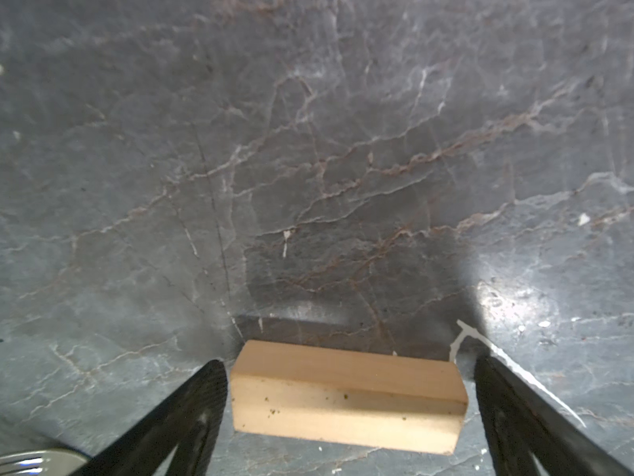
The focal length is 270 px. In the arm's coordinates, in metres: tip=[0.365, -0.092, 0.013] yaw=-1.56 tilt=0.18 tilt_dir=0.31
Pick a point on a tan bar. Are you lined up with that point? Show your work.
Tan bar: at (305, 392)
Where the gripper would land: (349, 379)
Gap right in the image ~ -0.013 m
Gap up in the image ~ 0.005 m (measured in the arm's xy plane; from this camera angle, the point appears below the landing spot)
Image right, in the arm's axes = (cos(yaw), sin(yaw)) = (cos(-1.56), sin(-1.56)) = (0.011, -1.000)
Image up, in the arm's axes = (-sin(yaw), cos(yaw)) = (1.000, 0.011)
Move = gap right * image right + gap up * image up = -0.013 * (0.011, -1.000) + 0.005 * (1.000, 0.011) = (0.005, 0.013) m
New position = tip + move = (0.365, -0.092) + (0.005, 0.013) = (0.370, -0.079) m
Length of the move = sqrt(0.005**2 + 0.013**2) = 0.014 m
Lined up (within 0.02 m)? 0.014 < 0.02, so yes
